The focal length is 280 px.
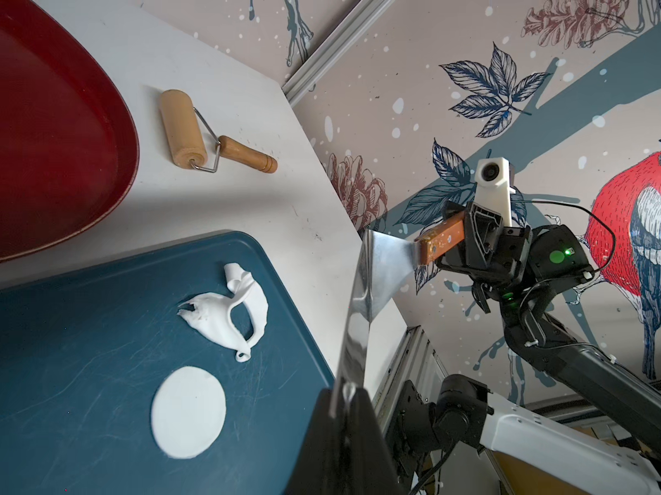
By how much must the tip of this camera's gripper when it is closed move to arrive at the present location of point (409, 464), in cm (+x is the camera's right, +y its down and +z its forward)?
(11.7, 26.5, 33.3)

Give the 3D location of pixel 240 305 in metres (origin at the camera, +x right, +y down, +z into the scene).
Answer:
(-0.107, 0.065, 0.345)

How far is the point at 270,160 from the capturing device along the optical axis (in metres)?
0.499

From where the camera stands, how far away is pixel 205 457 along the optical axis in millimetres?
248

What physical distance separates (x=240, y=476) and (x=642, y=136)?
2.685ft

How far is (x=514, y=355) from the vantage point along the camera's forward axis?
67.6 centimetres

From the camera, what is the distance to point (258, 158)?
0.477 m

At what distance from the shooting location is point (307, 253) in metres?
0.509

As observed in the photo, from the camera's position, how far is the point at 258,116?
23.48 inches

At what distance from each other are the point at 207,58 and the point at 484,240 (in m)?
0.584

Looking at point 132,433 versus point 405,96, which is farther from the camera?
point 405,96

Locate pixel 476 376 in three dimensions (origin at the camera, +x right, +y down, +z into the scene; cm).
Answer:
(39.5, 32.5, 73.0)

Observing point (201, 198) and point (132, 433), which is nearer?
point (132, 433)

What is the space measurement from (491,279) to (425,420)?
278 millimetres

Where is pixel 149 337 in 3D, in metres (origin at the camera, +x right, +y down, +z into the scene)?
(-0.158, 0.074, 0.258)

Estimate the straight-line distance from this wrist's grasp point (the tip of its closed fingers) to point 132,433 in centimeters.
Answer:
21.4

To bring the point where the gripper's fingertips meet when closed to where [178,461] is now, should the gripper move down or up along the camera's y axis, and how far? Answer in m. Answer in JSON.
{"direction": "down", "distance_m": 0.112}

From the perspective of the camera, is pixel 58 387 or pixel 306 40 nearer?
pixel 58 387

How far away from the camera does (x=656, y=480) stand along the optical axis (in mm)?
309

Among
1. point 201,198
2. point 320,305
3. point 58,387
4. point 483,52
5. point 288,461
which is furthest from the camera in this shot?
point 483,52

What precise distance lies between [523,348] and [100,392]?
0.445 meters

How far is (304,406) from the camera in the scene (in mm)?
349

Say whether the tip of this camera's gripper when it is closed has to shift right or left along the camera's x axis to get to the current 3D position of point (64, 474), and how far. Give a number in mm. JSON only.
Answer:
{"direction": "left", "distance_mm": 173}

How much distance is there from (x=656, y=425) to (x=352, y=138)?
2.425ft

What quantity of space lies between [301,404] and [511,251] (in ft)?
0.987

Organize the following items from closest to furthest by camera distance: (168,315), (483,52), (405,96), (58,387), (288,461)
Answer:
(58,387), (168,315), (288,461), (483,52), (405,96)

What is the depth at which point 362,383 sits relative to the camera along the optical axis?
90 mm
